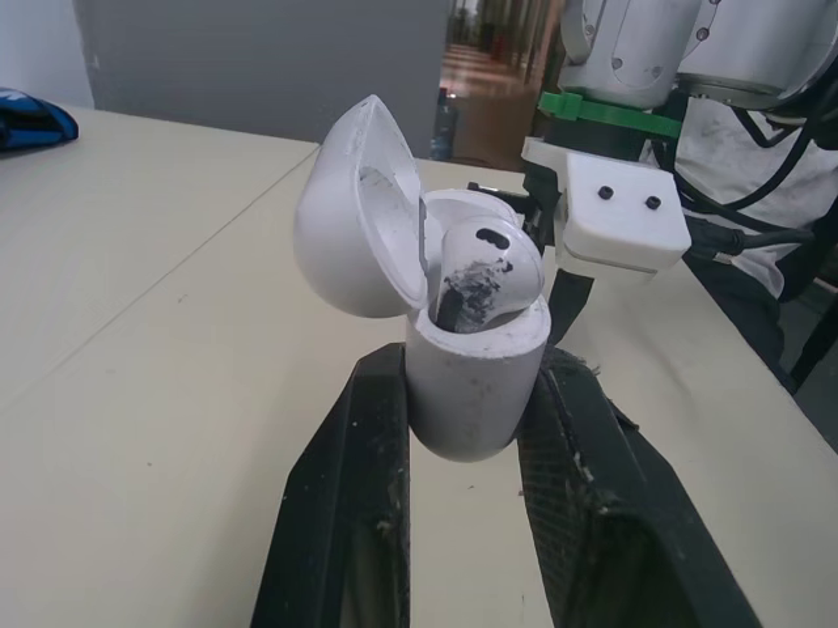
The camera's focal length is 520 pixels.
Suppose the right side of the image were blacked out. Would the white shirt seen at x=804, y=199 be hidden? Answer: Yes
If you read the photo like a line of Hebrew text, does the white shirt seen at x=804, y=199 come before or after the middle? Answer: Before
